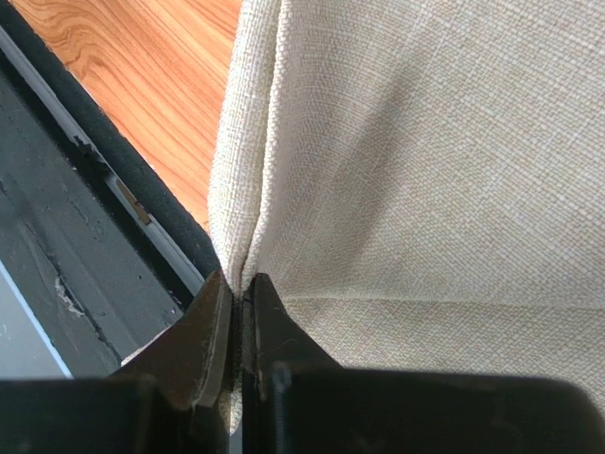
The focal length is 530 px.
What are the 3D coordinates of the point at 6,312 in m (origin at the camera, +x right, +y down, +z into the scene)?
(-0.204, 0.059, 0.337)

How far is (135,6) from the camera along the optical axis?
189 millimetres

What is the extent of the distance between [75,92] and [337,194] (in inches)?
6.05

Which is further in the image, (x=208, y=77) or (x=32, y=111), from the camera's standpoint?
(x=32, y=111)

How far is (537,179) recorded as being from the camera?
0.405ft

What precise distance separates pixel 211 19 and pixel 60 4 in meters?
0.10

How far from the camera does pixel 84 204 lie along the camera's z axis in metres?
0.24

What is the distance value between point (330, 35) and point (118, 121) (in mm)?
116

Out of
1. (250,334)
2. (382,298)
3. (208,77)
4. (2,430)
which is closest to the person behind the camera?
(2,430)

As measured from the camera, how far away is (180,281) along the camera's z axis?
22.2cm

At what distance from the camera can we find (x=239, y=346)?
9.4 centimetres

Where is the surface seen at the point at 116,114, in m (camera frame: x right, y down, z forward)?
(-0.079, -0.048, 0.213)

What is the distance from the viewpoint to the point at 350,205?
0.15 m

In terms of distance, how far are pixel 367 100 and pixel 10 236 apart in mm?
257

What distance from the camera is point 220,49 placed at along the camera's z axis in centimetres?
16.9

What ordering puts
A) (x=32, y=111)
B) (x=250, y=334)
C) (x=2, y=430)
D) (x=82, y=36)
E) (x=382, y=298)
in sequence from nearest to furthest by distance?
1. (x=2, y=430)
2. (x=250, y=334)
3. (x=382, y=298)
4. (x=82, y=36)
5. (x=32, y=111)

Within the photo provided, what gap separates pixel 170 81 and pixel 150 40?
1.8 centimetres

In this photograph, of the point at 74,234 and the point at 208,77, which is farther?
the point at 74,234

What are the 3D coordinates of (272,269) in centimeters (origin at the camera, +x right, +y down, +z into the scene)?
(-0.9, 1.2, 15.3)

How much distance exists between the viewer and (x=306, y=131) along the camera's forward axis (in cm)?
14.1

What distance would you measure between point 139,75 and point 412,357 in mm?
142

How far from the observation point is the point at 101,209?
235 mm

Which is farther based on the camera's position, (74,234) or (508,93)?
(74,234)
